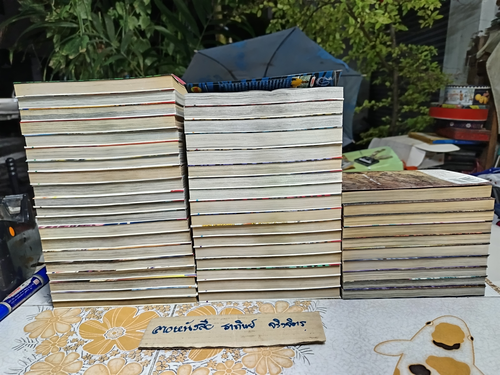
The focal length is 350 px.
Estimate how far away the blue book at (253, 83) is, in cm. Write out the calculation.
Edges: (185, 87), (338, 78)
Physical size ~ 19.9 cm
Size in the image = sqrt((338 - 185)**2 + (87 - 78)**2) = 153 px
Distance from the camera = focal length * physical size / size in the image = 350 * 19.9 / 153 = 45.5 cm
